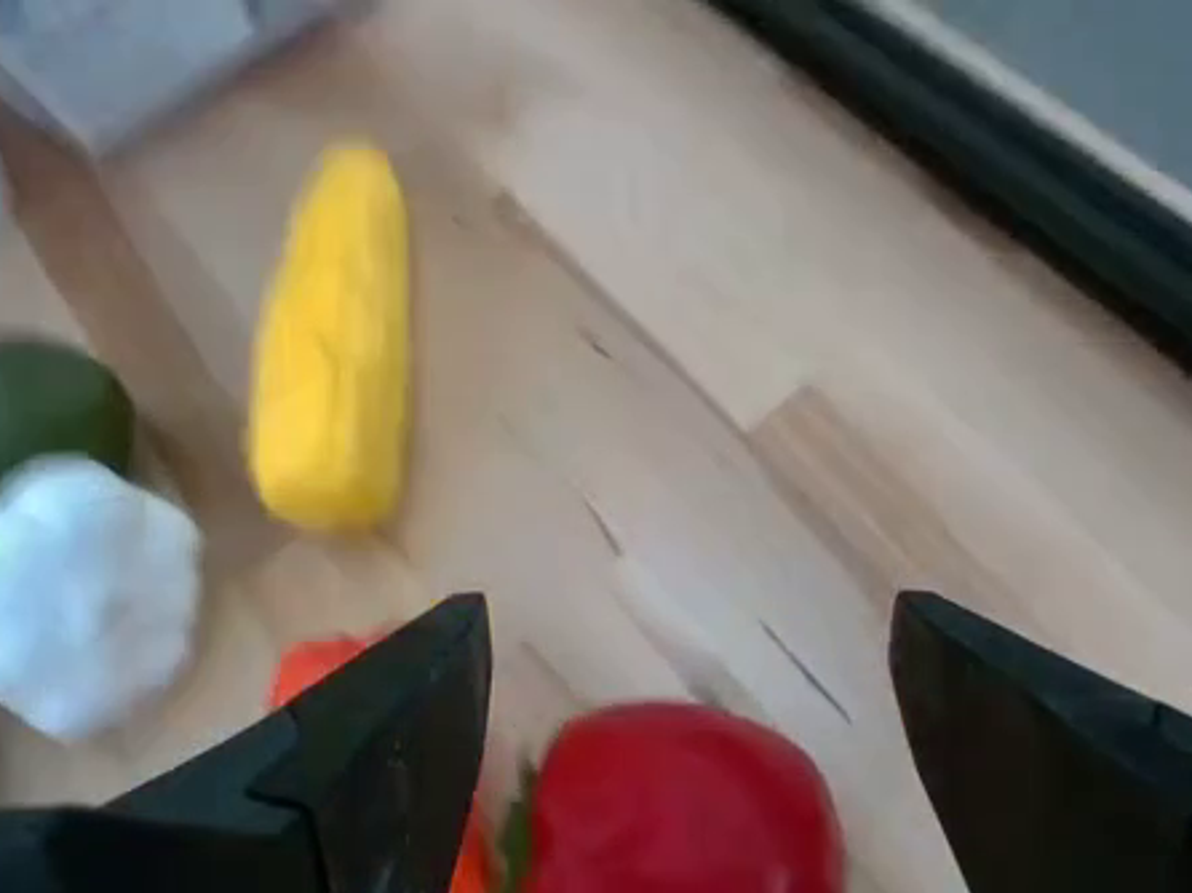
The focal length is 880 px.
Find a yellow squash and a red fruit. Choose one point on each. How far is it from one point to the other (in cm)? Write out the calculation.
Yellow squash: pixel (330, 386), depth ≈ 21.2 cm
Red fruit: pixel (688, 851), depth ≈ 14.0 cm
Difference in the image plane ≈ 11.6 cm
Depth difference = 21.2 - 14.0 = 7.2 cm
Straight-line distance = sqrt(difference in the image plane^2 + depth difference^2) = sqrt(11.6^2 + 7.2^2) = 13.7 cm
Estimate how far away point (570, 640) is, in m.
0.216
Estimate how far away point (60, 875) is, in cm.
3.6
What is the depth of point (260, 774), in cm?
6.2
